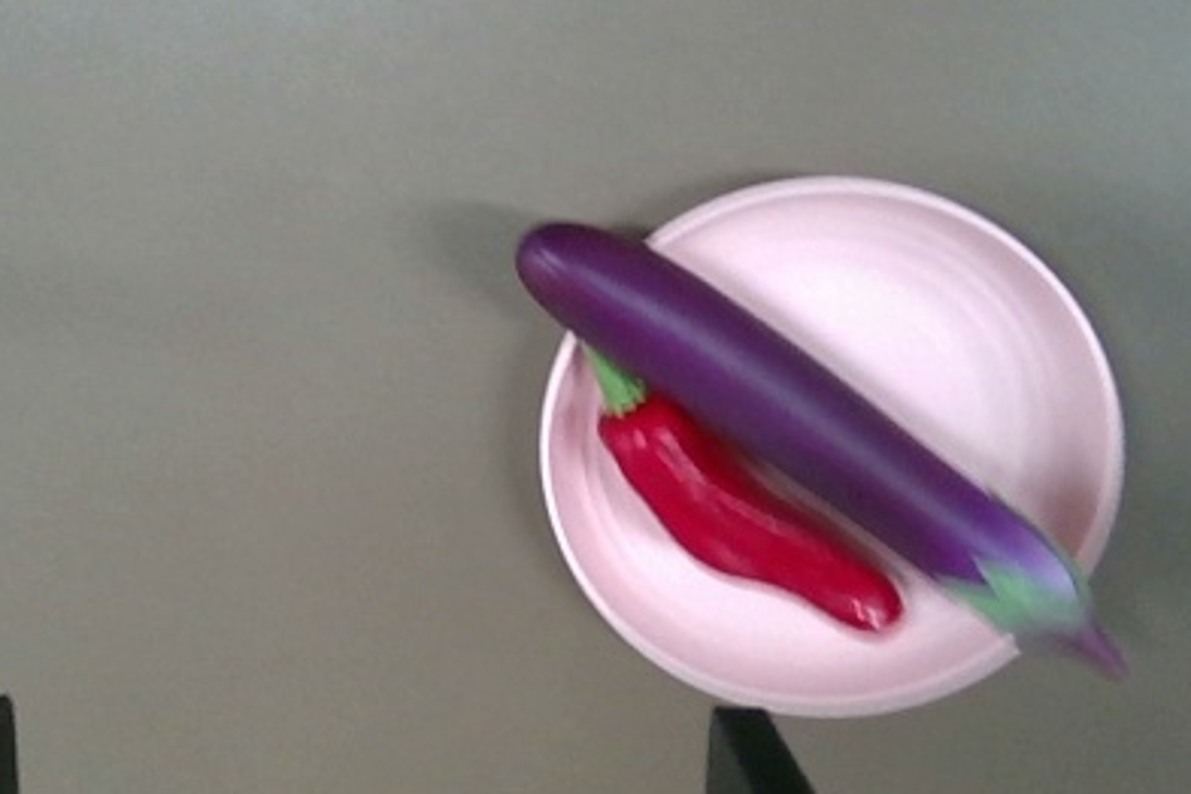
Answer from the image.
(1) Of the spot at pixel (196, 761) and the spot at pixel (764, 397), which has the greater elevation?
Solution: The spot at pixel (764, 397).
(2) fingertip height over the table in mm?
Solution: Roughly 298 mm.
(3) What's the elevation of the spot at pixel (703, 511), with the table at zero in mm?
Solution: Roughly 45 mm.
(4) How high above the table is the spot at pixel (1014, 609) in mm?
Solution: Roughly 63 mm.
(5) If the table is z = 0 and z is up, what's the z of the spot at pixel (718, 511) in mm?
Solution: Roughly 45 mm.
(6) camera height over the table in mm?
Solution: Roughly 439 mm.
